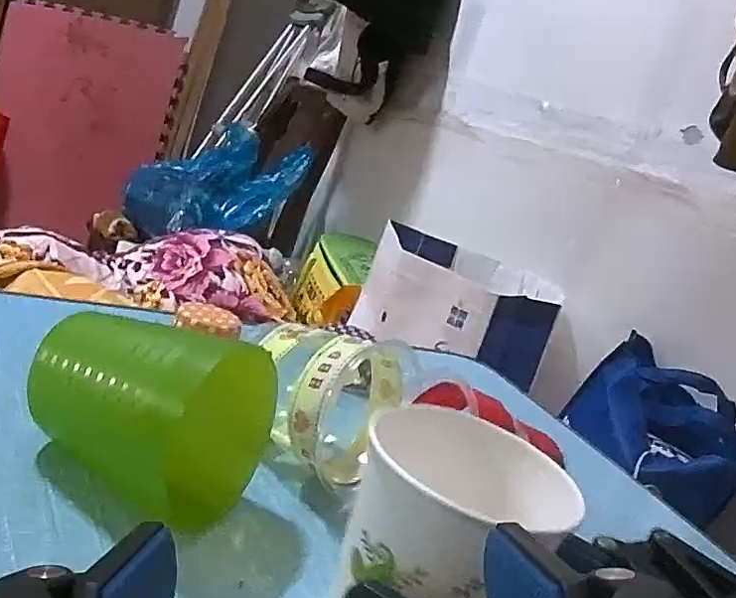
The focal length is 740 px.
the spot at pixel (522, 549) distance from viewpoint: 12.5 cm
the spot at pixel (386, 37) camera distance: 144.4 cm
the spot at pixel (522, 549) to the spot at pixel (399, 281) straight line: 90.1 cm
